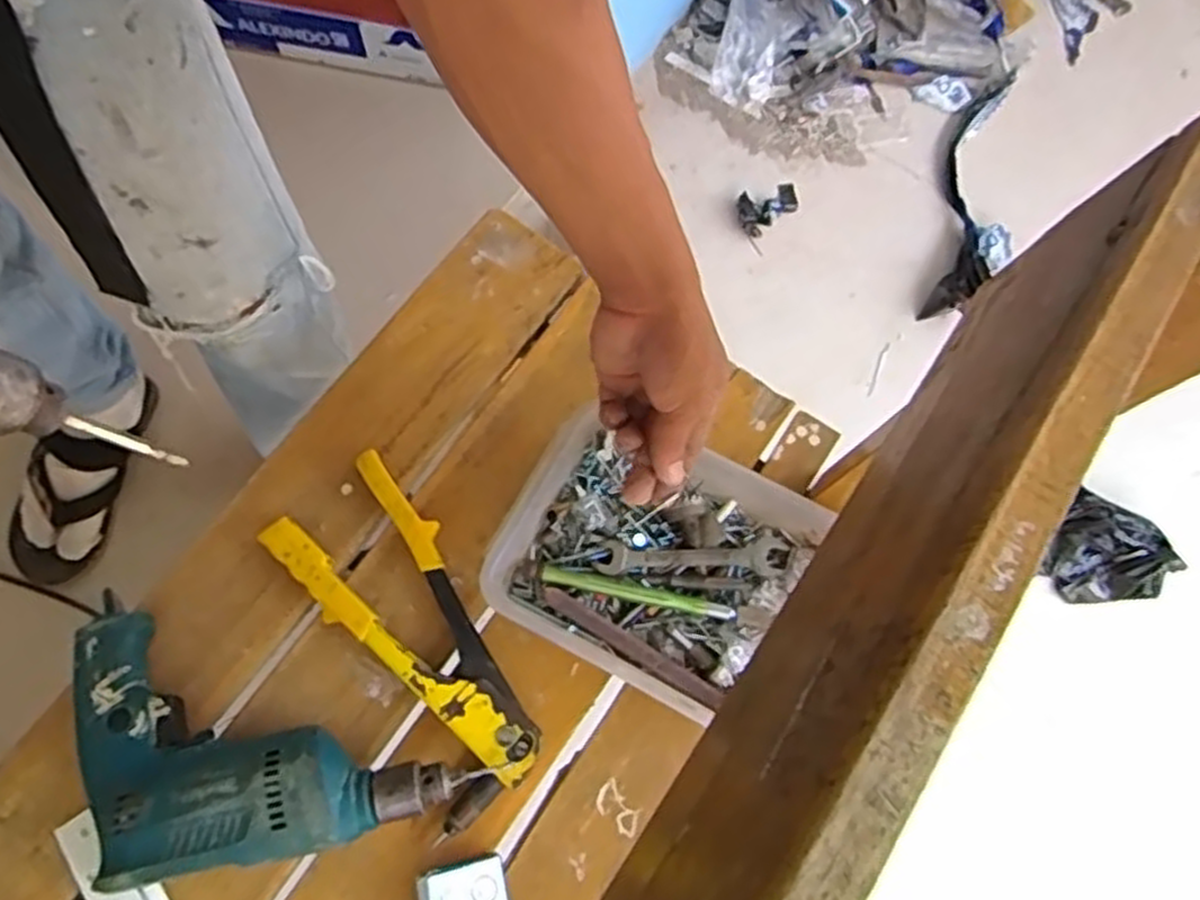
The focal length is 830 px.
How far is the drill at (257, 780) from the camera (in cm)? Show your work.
Edge pixels: (105, 598), (487, 778)
Actual span ≈ 26.6 cm
Span in the image = √((487 − 105)² + (778 − 598)²) = 422 px
Depth = focal length × actual span / span in the image = 830 × 26.6 / 422 = 52.3 cm
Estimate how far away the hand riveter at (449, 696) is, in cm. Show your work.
Edge pixels: (283, 517), (473, 821)
Actual span ≈ 24.8 cm
Span in the image = √((473 − 283)² + (821 − 517)²) = 358 px
Depth = focal length × actual span / span in the image = 830 × 24.8 / 358 = 57.5 cm
